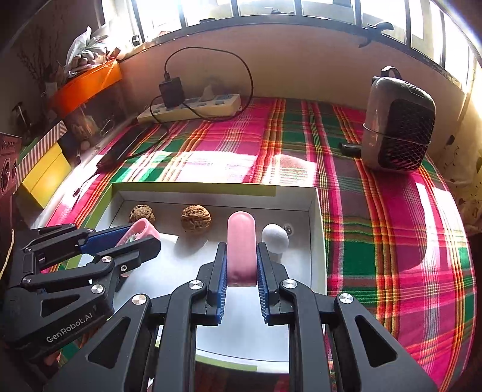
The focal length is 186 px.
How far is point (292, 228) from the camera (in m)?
0.170
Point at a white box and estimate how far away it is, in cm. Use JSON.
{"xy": [313, 241], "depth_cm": 14.9}
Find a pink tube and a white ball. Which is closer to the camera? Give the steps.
Pink tube: at (241, 241), depth ≈ 10.9 cm
White ball: at (275, 238), depth ≈ 14.4 cm
Compare the depths: 10.9 < 14.4
Answer: pink tube
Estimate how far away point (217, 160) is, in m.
0.250
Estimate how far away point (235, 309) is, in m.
0.130
